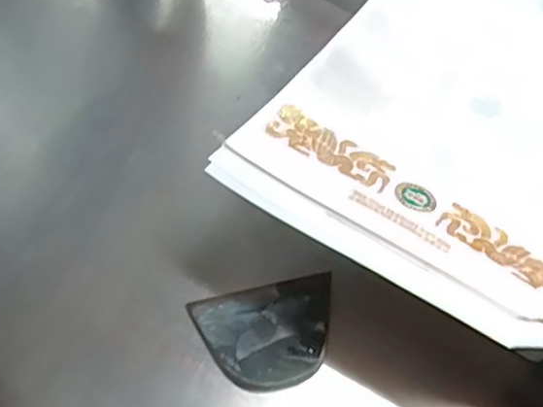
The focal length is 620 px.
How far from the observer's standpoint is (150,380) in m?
0.339

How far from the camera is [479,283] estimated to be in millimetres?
292

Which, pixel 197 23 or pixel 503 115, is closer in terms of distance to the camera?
pixel 503 115

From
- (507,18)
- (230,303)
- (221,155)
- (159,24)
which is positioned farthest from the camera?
(159,24)

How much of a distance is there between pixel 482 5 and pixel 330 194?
18.2 cm

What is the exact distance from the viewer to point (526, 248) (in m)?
0.322

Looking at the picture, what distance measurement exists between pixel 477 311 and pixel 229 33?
419mm

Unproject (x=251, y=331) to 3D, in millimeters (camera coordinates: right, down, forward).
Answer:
(-11, 72, 345)

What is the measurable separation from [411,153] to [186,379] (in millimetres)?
177

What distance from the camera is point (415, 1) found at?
39.3 cm

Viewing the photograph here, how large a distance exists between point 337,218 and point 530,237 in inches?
4.13

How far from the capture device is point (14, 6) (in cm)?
50.7

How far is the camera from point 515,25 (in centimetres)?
40.3

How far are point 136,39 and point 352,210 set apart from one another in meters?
0.354

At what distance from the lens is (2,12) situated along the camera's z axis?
50.2 cm

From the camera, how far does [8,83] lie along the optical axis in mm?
522

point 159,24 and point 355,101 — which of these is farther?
point 159,24

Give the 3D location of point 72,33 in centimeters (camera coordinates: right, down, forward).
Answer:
(-17.5, -14.9, 53.9)

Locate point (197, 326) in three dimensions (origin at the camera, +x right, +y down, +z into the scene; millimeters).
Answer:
(-43, 71, 353)

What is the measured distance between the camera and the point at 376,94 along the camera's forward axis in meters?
0.364

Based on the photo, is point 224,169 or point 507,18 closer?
point 224,169

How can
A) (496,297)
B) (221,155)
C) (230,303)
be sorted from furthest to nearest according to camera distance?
1. (230,303)
2. (221,155)
3. (496,297)

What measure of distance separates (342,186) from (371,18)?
0.123 meters
